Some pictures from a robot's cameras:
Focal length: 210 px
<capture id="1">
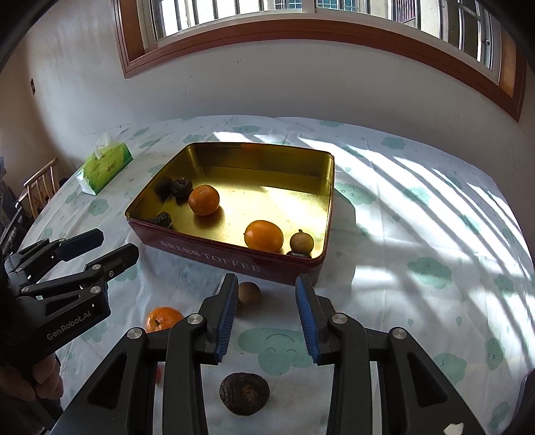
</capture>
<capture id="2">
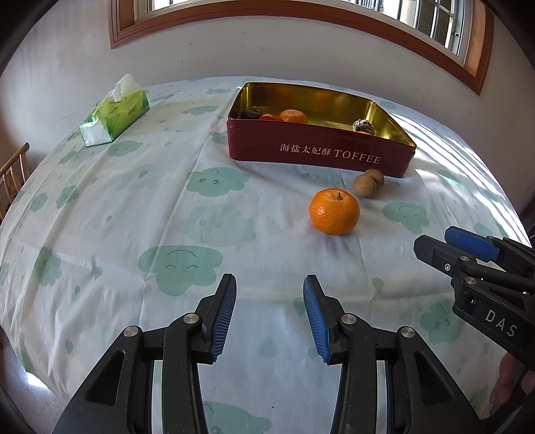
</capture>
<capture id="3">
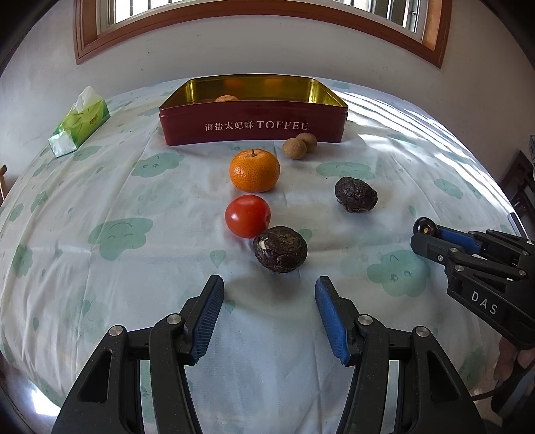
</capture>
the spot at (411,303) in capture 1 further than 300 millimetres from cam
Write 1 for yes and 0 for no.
0
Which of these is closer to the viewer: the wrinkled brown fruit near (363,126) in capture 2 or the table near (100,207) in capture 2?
the table
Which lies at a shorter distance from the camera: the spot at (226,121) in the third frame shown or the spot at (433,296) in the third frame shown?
the spot at (433,296) in the third frame shown
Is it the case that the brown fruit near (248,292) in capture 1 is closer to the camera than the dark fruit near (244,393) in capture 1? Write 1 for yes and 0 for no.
0
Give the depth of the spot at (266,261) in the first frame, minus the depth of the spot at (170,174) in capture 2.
-33 millimetres
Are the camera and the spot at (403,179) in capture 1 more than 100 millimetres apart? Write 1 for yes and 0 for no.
1
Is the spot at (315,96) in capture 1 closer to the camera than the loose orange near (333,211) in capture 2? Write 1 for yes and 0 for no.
0
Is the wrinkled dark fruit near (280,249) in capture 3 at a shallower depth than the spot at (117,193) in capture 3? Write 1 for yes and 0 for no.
1
